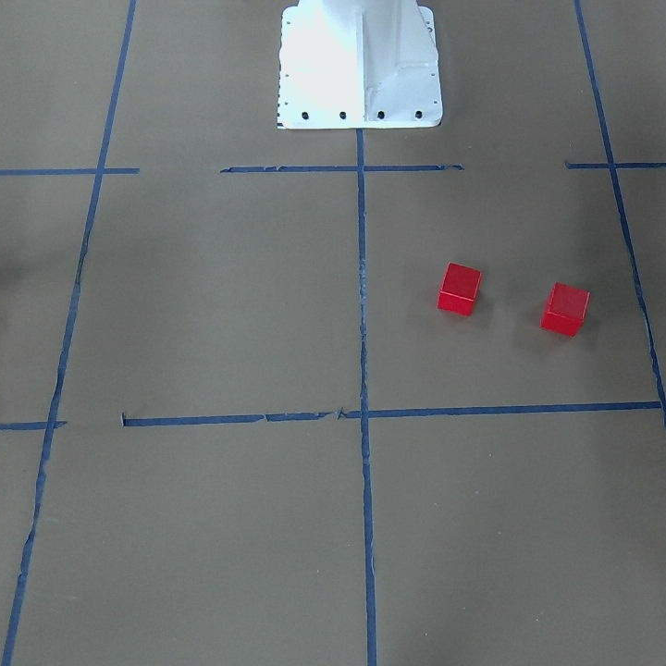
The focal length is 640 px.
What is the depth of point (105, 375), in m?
0.84
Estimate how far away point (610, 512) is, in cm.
79.8
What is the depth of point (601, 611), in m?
0.75
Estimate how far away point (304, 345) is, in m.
0.87
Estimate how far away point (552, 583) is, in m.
0.76
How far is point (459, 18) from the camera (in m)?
1.14
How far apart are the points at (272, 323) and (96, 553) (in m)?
0.35
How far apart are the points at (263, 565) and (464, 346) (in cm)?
38.0
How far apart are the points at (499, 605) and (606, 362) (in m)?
0.35
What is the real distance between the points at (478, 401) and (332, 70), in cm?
59.4
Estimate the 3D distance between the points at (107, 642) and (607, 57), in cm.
114.8
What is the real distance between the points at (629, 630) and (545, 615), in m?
0.10
